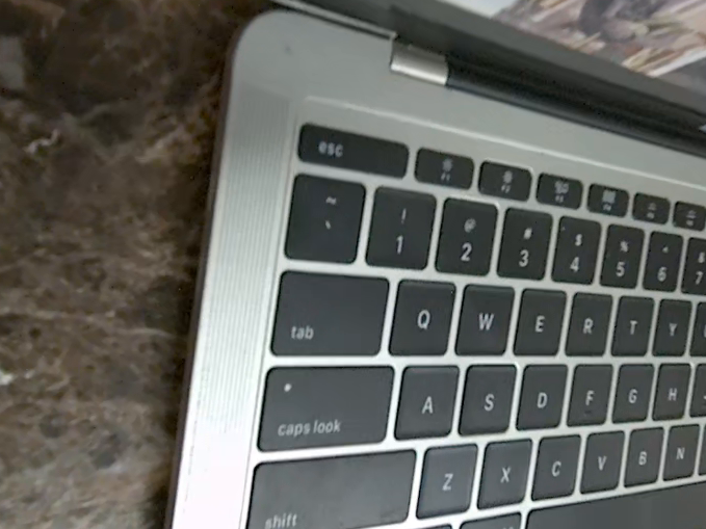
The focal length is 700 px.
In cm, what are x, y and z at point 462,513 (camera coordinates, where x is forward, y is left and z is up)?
(17.5, -2.8, -5.7)

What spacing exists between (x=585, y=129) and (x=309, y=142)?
8.0 cm

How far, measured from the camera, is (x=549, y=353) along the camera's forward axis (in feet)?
0.596

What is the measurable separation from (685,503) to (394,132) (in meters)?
0.160

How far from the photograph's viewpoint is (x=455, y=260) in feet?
0.530

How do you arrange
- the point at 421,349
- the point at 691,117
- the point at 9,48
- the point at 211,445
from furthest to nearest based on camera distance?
1. the point at 691,117
2. the point at 421,349
3. the point at 211,445
4. the point at 9,48

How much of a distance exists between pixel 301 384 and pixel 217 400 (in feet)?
0.058

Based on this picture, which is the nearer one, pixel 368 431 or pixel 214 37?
pixel 214 37

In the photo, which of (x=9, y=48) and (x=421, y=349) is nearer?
(x=9, y=48)

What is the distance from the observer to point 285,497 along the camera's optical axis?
0.493 ft

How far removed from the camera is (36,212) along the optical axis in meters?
0.126

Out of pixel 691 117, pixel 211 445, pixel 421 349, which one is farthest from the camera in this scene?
pixel 691 117

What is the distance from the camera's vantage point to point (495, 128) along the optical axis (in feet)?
0.529

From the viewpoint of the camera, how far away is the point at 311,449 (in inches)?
5.97

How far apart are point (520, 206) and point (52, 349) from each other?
0.106m

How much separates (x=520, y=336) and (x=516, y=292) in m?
0.011

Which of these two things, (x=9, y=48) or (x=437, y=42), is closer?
(x=9, y=48)

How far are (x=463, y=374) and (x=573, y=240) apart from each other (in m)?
0.045

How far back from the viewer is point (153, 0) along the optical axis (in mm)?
129

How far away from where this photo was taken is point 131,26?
12.8cm

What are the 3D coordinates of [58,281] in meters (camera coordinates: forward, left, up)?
(0.129, 0.052, -0.002)

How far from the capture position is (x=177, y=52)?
13.2 cm

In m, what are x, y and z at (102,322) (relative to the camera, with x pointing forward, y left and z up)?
(0.134, 0.046, -0.010)
